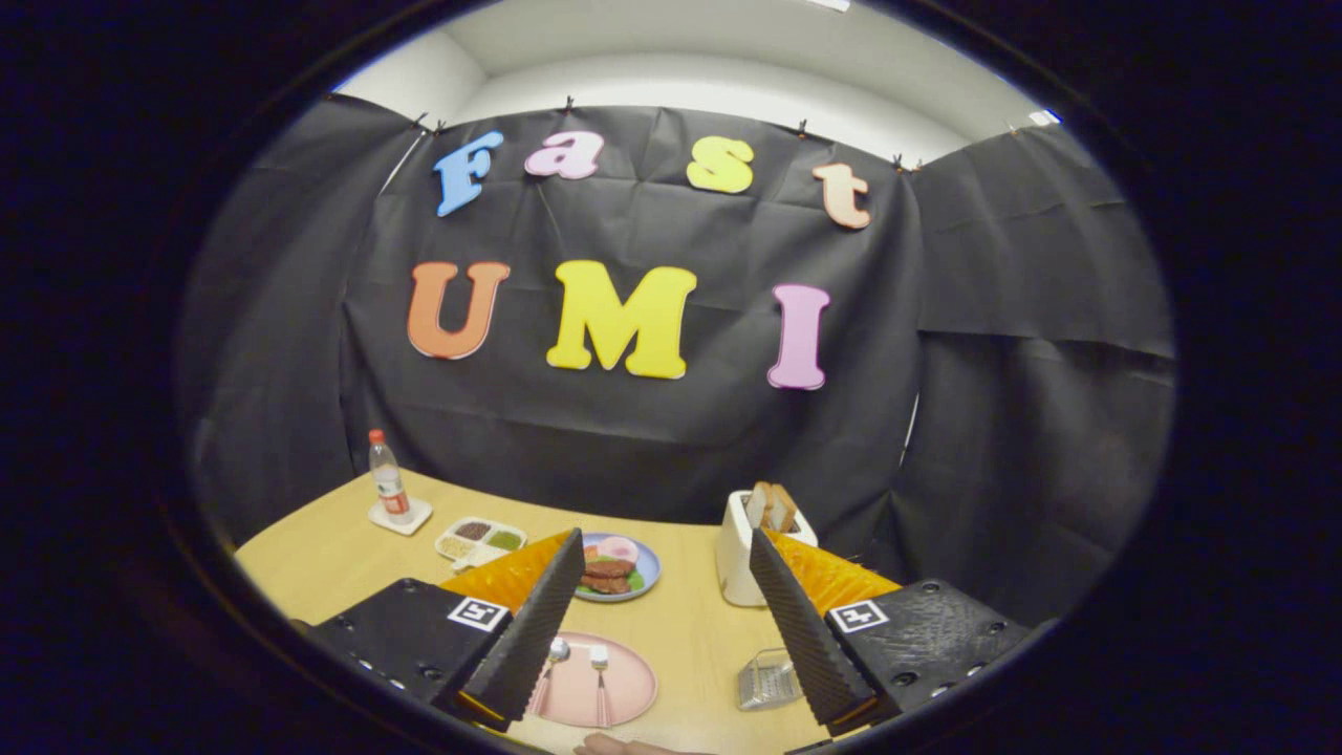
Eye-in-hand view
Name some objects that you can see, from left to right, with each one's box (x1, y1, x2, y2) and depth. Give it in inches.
colorful letter sign: [407, 262, 510, 360], 28.2 in
colorful letter sign: [524, 131, 604, 179], 28.8 in
colorful letter sign: [546, 260, 697, 379], 31.5 in
blue plate: [576, 532, 662, 603], 20.8 in
brown meat piece: [585, 560, 634, 578], 18.5 in
colorful letter sign: [687, 136, 754, 193], 30.7 in
white toaster: [716, 491, 818, 607], 17.1 in
bread slice: [745, 481, 771, 528], 20.8 in
colorful letter sign: [767, 284, 830, 390], 32.9 in
colorful letter sign: [813, 164, 871, 230], 31.5 in

